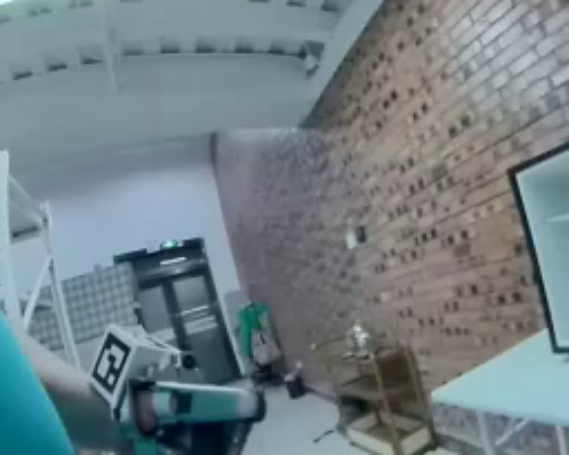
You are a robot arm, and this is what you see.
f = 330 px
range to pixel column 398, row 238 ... 1671 millimetres.
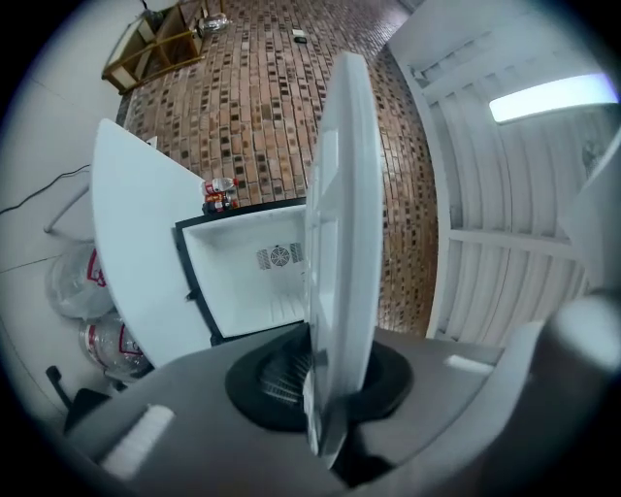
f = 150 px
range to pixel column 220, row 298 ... 458 millimetres.
